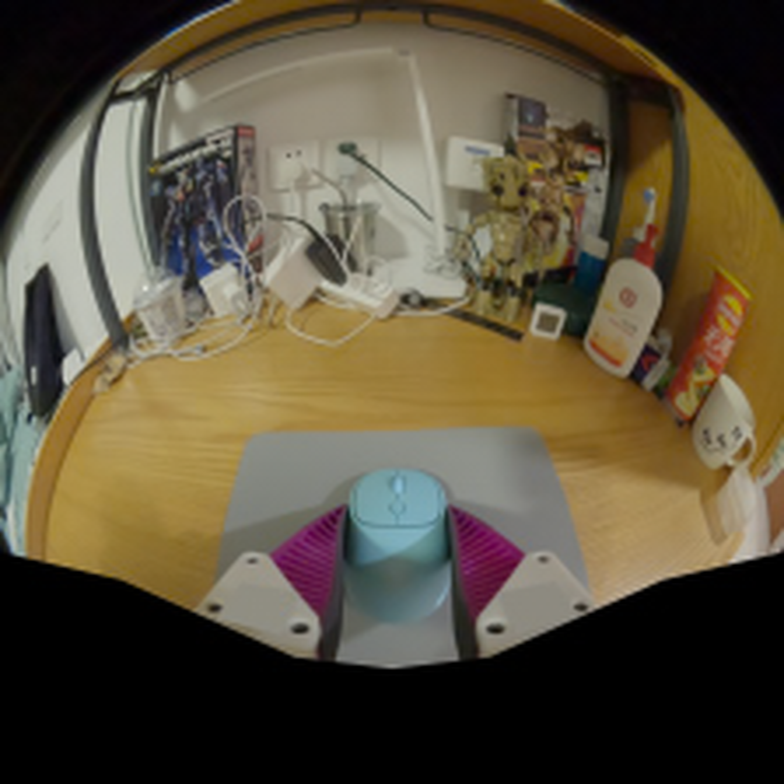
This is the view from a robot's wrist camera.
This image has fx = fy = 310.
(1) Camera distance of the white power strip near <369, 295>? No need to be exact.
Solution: 373 mm
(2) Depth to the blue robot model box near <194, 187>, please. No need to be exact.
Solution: 314 mm
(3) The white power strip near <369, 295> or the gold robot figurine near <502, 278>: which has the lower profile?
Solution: the white power strip
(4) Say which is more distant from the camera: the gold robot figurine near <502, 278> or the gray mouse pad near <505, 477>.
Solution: the gold robot figurine
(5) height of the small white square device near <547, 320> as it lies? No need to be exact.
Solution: 41 mm
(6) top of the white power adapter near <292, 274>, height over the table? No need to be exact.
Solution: 93 mm
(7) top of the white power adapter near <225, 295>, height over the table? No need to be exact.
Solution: 60 mm
